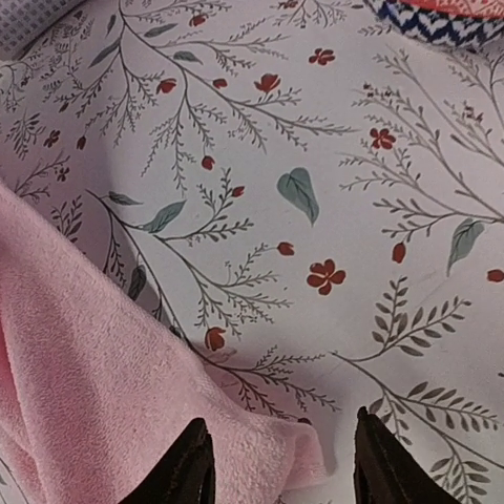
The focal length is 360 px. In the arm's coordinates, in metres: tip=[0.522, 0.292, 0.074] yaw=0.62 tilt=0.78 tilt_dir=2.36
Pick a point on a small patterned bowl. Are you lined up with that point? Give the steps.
Small patterned bowl: pixel (443, 23)
Spot straight below the gripper: (304, 408)
Gap right in the image ≈ 0.084 m
Gap up in the image ≈ 0.171 m
Image right, in the arm's axes = (cos(yaw), sin(yaw)) = (cos(0.62), sin(0.62)) = (0.814, 0.581)
Image up, in the arm's axes = (-sin(yaw), cos(yaw)) = (-0.581, 0.814)
Move = gap right * image right + gap up * image up = 0.084 * (0.814, 0.581) + 0.171 * (-0.581, 0.814) = (-0.031, 0.188) m
Target = tip + move = (0.522, 0.292) + (-0.031, 0.188) = (0.491, 0.480) m
Distance to move = sqrt((-0.031)^2 + 0.188^2) = 0.191 m
Lined up (within 0.02 m)? 0.191 >= 0.02, so no
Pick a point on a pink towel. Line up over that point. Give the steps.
Pink towel: pixel (89, 389)
Spot straight below the gripper: (304, 408)
Gap right in the image ≈ -0.104 m
Gap up in the image ≈ 0.004 m
Image right, in the arm's axes = (cos(yaw), sin(yaw)) = (cos(0.62), sin(0.62)) = (0.814, 0.581)
Image up, in the arm's axes = (-sin(yaw), cos(yaw)) = (-0.581, 0.814)
Move = gap right * image right + gap up * image up = -0.104 * (0.814, 0.581) + 0.004 * (-0.581, 0.814) = (-0.087, -0.057) m
Target = tip + move = (0.522, 0.292) + (-0.087, -0.057) = (0.435, 0.235) m
Distance to move = sqrt((-0.087)^2 + (-0.057)^2) = 0.104 m
Already lined up (within 0.02 m)? 0.104 >= 0.02, so no
